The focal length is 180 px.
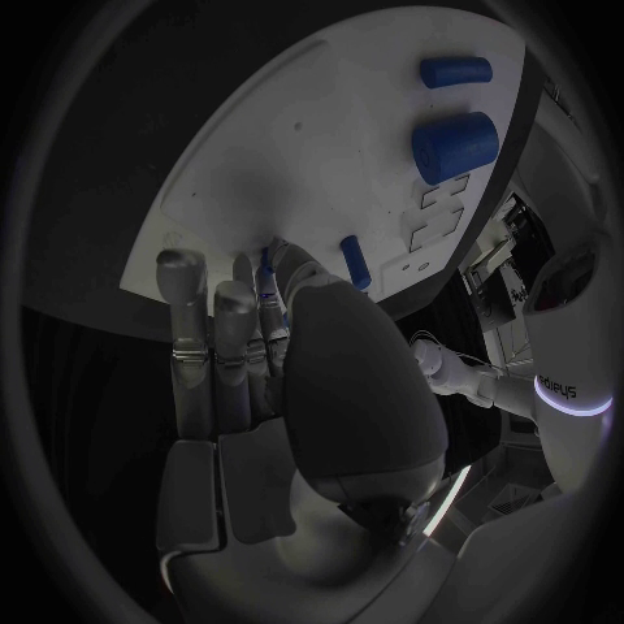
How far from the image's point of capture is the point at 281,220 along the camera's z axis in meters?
0.112

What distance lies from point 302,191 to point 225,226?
0.052 metres

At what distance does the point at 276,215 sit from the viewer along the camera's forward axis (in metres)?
0.107

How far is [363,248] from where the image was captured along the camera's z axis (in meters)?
0.166

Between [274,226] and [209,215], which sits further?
[274,226]

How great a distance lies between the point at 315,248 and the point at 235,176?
0.084 meters

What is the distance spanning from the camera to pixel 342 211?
0.119m

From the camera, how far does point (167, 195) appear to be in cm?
6.9

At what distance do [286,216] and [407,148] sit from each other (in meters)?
0.097

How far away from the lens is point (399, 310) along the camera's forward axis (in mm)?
545

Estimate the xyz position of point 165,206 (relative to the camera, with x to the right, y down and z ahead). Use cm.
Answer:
(-7.9, -4.7, 7.2)

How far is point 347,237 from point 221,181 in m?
0.105

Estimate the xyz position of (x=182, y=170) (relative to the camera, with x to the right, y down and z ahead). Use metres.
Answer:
(-0.062, -0.056, 0.064)

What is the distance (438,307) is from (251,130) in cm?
163.1

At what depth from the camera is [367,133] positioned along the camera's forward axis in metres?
0.082

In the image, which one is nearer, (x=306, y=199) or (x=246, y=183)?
(x=246, y=183)

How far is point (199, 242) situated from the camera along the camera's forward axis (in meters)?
0.119

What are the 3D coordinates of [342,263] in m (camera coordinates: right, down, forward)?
(0.038, -0.041, 0.182)

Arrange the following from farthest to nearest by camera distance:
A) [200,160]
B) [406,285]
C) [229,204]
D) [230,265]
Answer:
[406,285] > [230,265] > [229,204] > [200,160]

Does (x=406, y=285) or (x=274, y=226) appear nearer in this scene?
(x=274, y=226)

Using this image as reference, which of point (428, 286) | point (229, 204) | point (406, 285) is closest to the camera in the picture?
point (229, 204)

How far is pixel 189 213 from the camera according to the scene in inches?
3.26
